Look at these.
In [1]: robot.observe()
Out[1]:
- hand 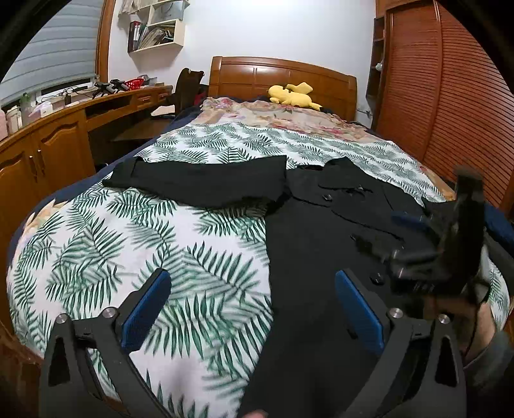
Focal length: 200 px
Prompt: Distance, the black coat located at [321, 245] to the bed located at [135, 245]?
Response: 26.2 cm

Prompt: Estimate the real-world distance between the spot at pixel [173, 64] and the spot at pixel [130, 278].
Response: 205.1 cm

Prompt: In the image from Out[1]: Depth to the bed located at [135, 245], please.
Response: 24.1 cm

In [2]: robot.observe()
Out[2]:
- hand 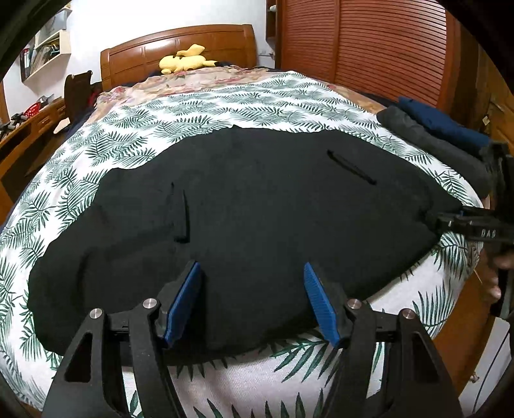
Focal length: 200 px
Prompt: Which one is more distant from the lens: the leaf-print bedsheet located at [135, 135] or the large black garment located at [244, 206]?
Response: The leaf-print bedsheet

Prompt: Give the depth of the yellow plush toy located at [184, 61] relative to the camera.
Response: 110.3 cm

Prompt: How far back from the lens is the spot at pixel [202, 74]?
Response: 109.4 cm

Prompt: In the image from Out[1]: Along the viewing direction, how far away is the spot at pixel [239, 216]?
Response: 31.6 cm

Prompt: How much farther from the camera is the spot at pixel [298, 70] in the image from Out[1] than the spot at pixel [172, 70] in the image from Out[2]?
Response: 27.1 cm

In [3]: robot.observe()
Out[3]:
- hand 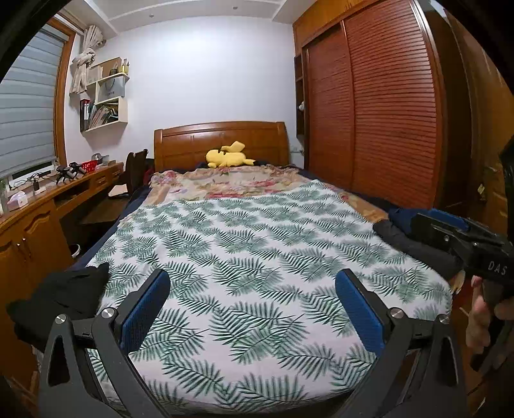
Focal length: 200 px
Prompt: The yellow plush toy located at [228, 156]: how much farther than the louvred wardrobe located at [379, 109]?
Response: 95.2 cm

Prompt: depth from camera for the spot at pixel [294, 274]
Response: 51.3 cm

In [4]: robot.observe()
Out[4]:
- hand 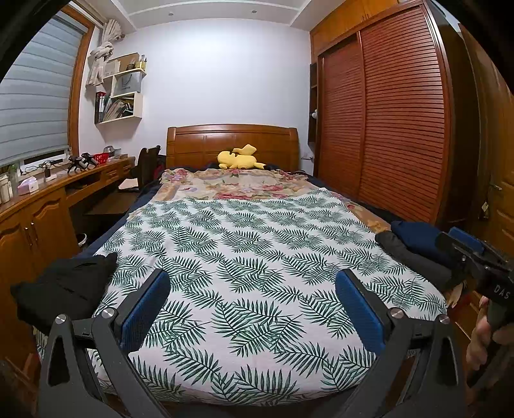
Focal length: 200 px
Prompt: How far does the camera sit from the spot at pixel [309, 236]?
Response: 77.1 cm

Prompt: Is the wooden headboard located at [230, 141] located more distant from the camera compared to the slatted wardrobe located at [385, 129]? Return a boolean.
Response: True

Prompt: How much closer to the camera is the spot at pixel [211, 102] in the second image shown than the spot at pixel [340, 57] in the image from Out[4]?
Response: 50.5 cm

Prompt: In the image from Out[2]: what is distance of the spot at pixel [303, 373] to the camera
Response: 10.0 cm

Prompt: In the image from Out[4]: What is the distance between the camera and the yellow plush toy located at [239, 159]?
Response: 181.0 cm

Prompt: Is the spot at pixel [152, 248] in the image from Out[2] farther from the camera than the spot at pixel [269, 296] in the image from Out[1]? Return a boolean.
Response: False

